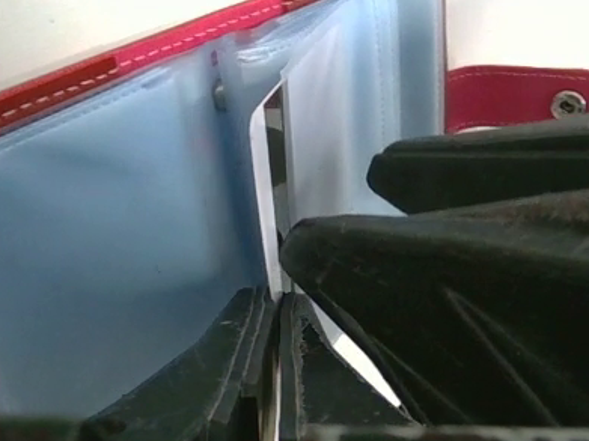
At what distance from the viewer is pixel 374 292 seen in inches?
4.86

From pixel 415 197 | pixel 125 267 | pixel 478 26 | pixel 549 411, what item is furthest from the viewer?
pixel 478 26

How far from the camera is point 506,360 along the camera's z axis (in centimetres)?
11.1

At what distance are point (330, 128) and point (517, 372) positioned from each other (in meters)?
0.073

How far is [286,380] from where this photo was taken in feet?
0.297

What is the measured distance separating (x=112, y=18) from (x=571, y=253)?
0.292 feet

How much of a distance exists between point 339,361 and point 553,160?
0.075 m

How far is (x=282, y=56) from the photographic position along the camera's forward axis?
0.141 meters

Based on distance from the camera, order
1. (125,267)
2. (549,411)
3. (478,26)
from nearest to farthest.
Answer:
(549,411), (125,267), (478,26)

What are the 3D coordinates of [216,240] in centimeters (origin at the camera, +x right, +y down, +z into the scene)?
(-1.7, 0.4, 14.6)

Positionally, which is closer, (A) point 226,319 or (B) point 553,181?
(A) point 226,319

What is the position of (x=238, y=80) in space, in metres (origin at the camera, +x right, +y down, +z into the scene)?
(-0.012, -0.029, 0.137)

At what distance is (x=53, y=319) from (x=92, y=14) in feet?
0.185

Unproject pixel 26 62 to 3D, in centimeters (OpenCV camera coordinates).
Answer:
(-4.6, -2.7, 11.1)

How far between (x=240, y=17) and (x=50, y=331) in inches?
2.95

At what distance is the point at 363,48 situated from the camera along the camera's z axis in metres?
0.162

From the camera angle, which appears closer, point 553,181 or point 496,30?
point 553,181

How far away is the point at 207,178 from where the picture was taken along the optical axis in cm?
13.9

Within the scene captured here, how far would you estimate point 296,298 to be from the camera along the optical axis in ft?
0.433

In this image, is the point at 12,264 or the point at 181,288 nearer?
the point at 12,264

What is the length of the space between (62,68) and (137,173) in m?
0.024

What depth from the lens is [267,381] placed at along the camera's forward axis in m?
0.107

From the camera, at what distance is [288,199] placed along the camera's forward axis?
0.149m
